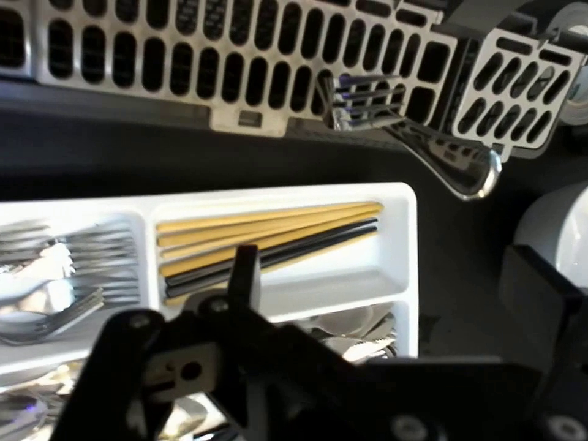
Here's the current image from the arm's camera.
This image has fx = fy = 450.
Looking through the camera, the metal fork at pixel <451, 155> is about 19.8 centimeters away.
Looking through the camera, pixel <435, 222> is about 45.8 centimeters away.
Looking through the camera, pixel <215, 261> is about 35.5 centimeters away.
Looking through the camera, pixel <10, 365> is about 27.9 centimeters away.
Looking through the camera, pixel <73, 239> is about 31.1 centimeters away.
